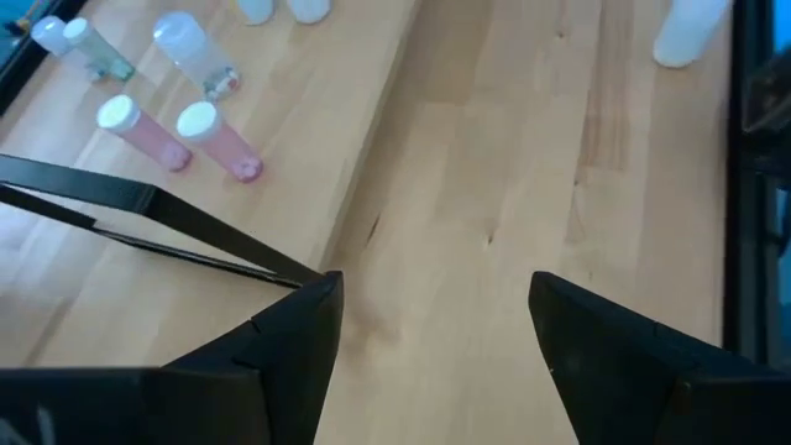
If you tore the picture into two strips with a vertical tear separating the white bottle seen at [685, 24] from the pink bottle seen at [121, 118], which strip would the white bottle seen at [685, 24] be on, the left or right strip?

right

If this photo were flipped horizontally, left to right, would the white bottle seen at [685, 24] be on the left or right side of the pink bottle seen at [121, 118]?

left

If detections are sorted by top-left-origin y in ascending order, which comes first, the pink bottle seen at [121, 118] or the white bottle seen at [685, 24]?

the white bottle

